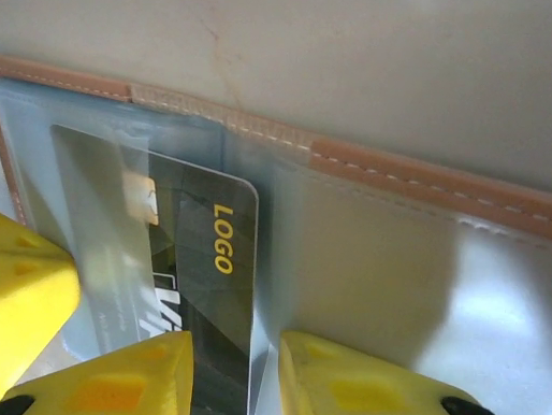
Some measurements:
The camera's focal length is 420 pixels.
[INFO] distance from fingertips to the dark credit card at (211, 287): 1.8 centimeters.
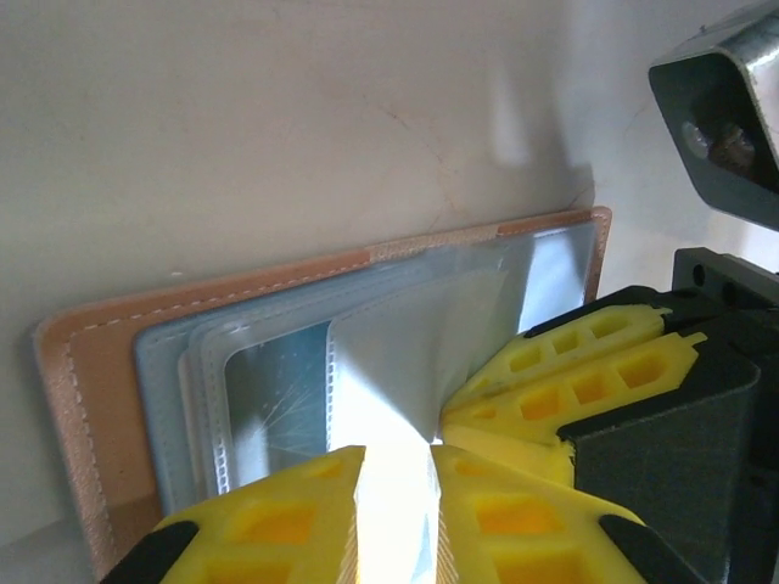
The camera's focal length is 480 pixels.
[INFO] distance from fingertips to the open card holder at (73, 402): 5.8 centimeters.
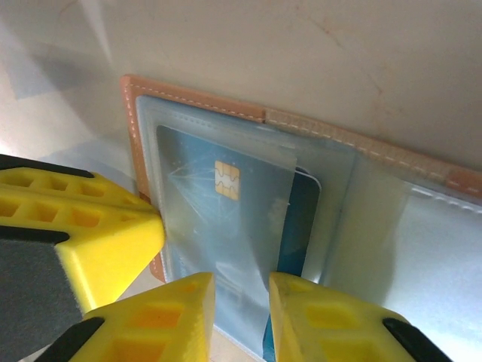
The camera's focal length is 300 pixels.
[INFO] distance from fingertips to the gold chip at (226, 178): 3.5 centimeters.
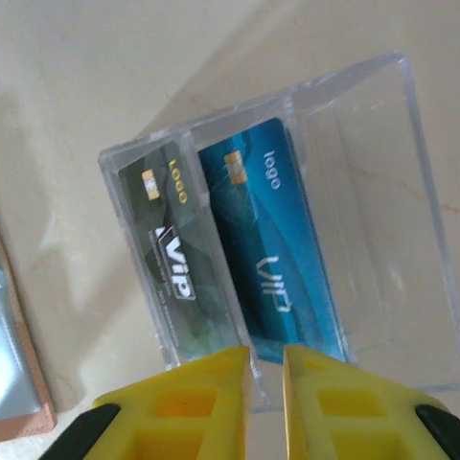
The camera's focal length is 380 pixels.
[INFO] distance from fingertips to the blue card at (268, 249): 4.5 centimeters.
